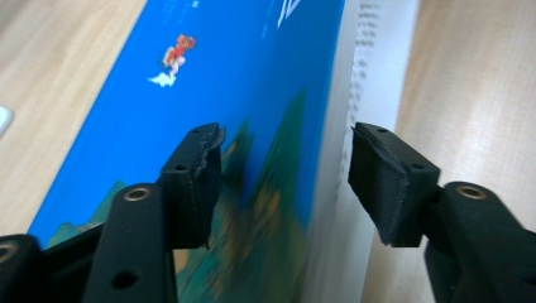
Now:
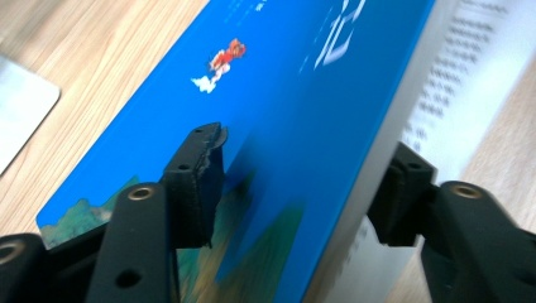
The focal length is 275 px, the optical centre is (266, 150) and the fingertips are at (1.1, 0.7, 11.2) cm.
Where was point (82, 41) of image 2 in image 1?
[34, 60]
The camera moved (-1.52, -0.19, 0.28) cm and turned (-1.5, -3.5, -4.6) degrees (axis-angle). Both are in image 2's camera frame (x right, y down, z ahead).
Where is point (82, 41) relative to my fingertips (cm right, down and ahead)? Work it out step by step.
Same point in image 1: (34, 60)
Lens distortion: small
Without the rotation = (34, 60) rotated by (1.5, 3.5, 4.6) degrees = (67, 39)
Disparity in x = 67 - 82 = -15 px
Pixels from centre = 67 - 266 = -199 px
Depth = (focal length × move right - pixels from centre × move ahead) / disparity = (275 × (-1.52) - (-199) × 0.28) / (-15) = (-418 - (-55.72)) / (-15) = -362.28 / (-15) = 24.2 cm
Right of the camera ≈ -16.4 cm
Down from the camera ≈ -9.8 cm
Offset = (right, down, depth) - fingertips = (-16.4, -9.8, 24.2) - (1.1, 0.7, 11.2) = (-17.5, -10.5, 13.0) cm
Between the fingers? no
